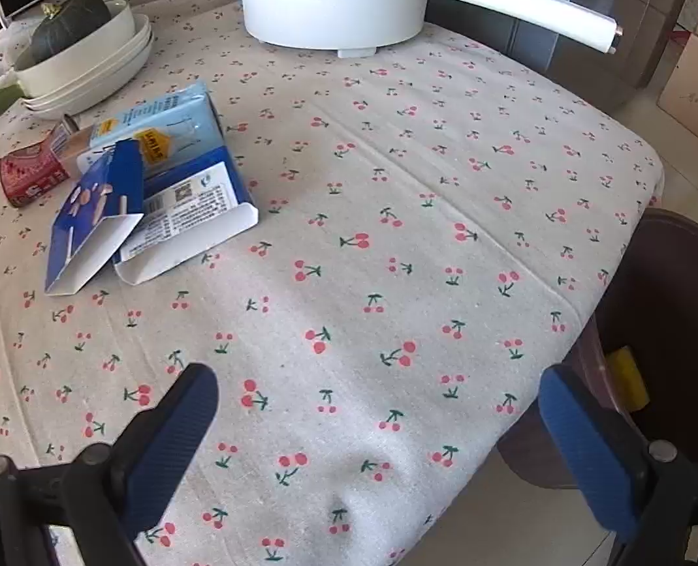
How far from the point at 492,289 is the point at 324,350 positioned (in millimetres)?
99

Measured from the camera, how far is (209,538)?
0.503ft

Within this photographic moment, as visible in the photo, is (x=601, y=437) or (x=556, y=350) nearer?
(x=601, y=437)

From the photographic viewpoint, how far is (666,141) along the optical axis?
0.816 meters

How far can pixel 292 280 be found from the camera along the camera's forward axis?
0.220 metres

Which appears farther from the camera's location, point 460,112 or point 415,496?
point 460,112

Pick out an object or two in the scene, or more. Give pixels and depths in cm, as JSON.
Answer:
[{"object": "cherry tablecloth", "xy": [395, 240], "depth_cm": 23.5}, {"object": "blue cartons", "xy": [179, 181], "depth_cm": 23.1}]

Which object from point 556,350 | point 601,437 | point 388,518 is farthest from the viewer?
point 556,350

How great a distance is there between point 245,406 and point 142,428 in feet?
0.375

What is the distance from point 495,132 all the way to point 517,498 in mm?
432

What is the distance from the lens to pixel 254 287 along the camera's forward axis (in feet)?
0.724

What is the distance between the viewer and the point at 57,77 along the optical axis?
0.914ft

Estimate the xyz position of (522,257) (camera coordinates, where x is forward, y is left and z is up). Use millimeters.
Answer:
(228, -105, 15)

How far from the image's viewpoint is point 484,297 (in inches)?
8.36

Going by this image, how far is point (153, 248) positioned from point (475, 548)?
0.471 metres

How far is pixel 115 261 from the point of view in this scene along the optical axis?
0.211 meters

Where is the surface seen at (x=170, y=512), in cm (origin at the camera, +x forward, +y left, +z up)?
(15.9, 8.9, -11.3)

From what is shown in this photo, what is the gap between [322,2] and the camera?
0.311m
